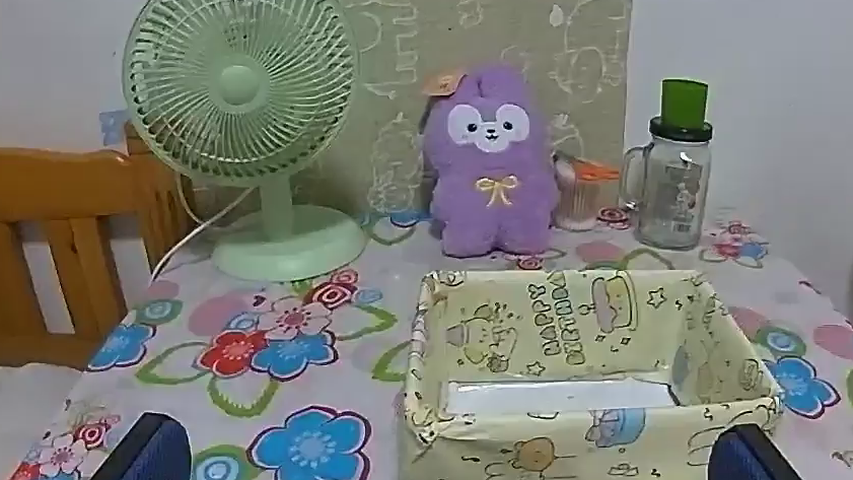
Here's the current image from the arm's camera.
Q: How about the purple plush toy, does it exceed 0.2 m across? Write 1 for yes and 0 for no.
A: 0
Q: Looking at this photo, is the white cloth seen at x=3, y=408 or the yellow patterned box farther from where the picture was taken?
A: white cloth
Q: ok so the green desk fan and the purple plush toy, which one is further away from the camera in this shot
A: purple plush toy
